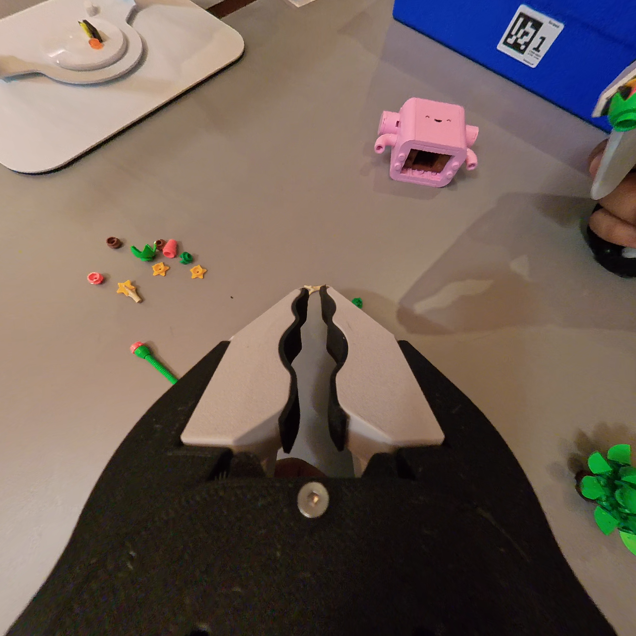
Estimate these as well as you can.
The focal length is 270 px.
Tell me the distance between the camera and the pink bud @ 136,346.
6.1 in.

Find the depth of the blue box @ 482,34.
9.9 in.

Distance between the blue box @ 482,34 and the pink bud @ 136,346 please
15.6 in.

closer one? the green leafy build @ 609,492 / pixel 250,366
Pixel 250,366.

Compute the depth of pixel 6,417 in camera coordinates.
5.6 in.

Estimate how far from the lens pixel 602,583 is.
5.5 in.

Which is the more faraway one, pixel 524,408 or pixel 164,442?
Pixel 524,408.

